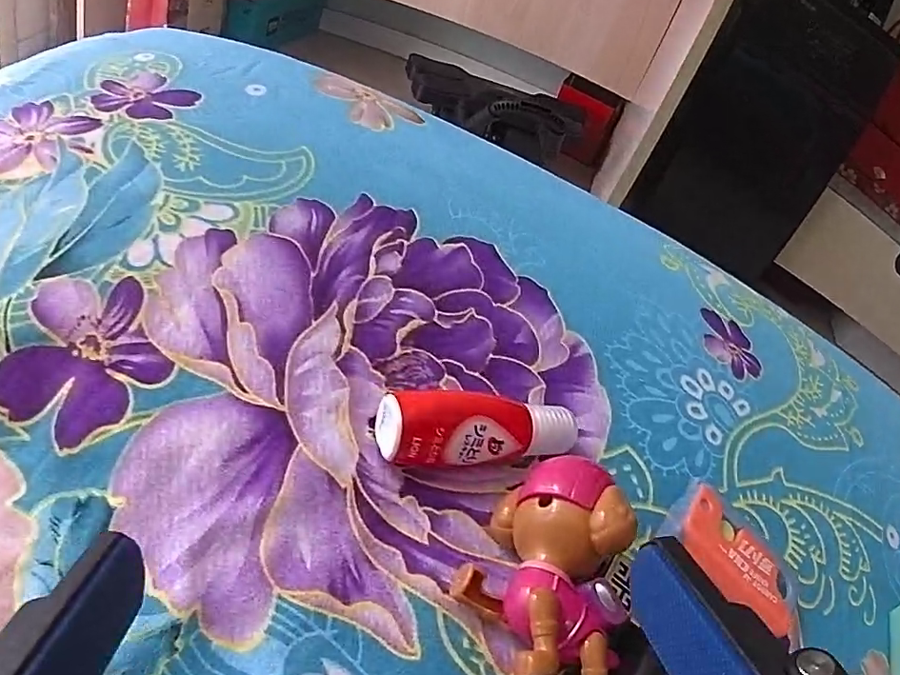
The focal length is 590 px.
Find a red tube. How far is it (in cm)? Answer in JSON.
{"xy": [421, 426], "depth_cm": 18.7}
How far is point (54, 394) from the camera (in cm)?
17.6
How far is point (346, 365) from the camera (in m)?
0.22
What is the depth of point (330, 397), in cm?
20.7
